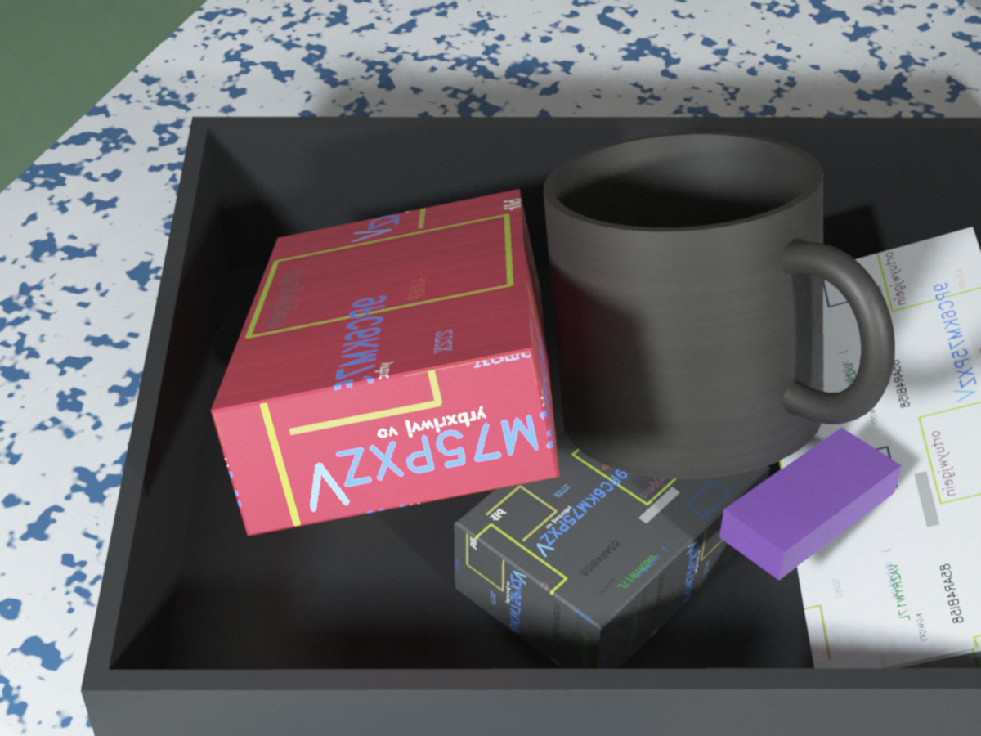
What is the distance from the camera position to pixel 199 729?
0.474 metres

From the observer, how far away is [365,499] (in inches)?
18.38

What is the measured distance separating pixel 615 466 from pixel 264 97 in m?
0.320

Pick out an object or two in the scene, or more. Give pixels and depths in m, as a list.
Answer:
- mug [701, 304]: 0.498 m

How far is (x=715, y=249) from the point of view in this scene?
491 millimetres

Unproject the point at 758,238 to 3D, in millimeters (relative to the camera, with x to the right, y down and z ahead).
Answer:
(80, -39, 493)

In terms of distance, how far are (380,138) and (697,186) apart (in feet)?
0.446

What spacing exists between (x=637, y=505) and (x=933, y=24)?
15.06 inches

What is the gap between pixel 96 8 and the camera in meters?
1.964

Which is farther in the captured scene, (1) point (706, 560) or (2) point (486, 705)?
(1) point (706, 560)

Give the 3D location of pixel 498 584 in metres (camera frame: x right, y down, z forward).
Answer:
(0.003, 0.072, 0.548)

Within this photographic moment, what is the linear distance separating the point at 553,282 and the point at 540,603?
10.4 cm

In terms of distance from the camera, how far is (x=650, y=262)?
49.4 cm

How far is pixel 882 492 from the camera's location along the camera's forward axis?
0.534 m

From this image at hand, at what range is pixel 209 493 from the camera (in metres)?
0.602

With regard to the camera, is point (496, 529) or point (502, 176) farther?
point (502, 176)

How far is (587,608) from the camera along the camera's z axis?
0.522m

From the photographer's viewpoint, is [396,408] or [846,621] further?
[846,621]
